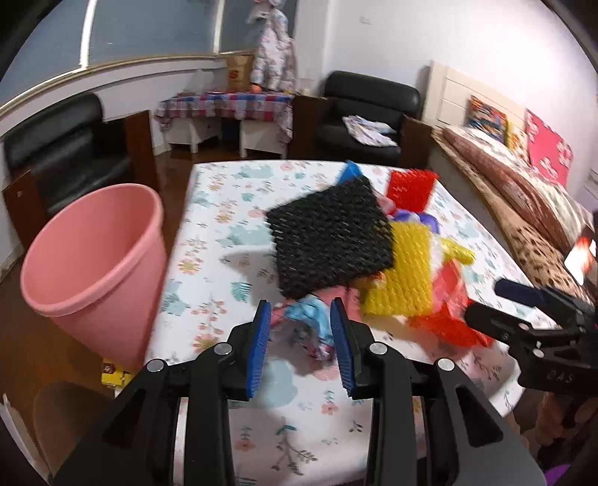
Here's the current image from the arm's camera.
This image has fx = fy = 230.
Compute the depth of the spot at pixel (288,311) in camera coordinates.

Its depth is about 0.154 metres.

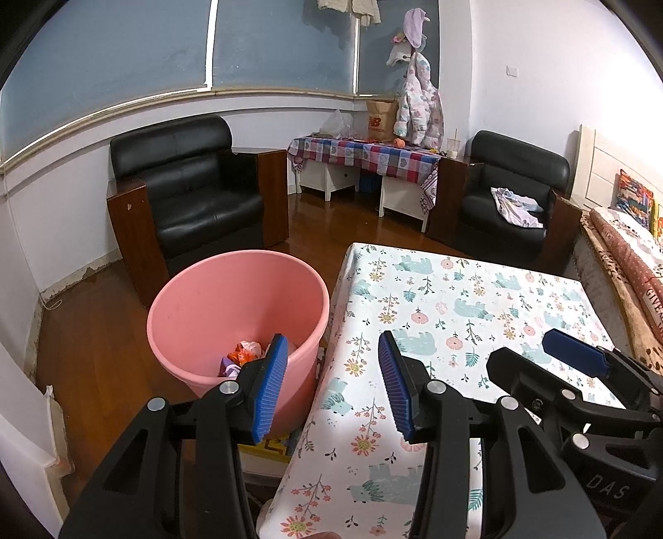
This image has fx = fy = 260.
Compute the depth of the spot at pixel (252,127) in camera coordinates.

Its depth is about 1.731 metres.

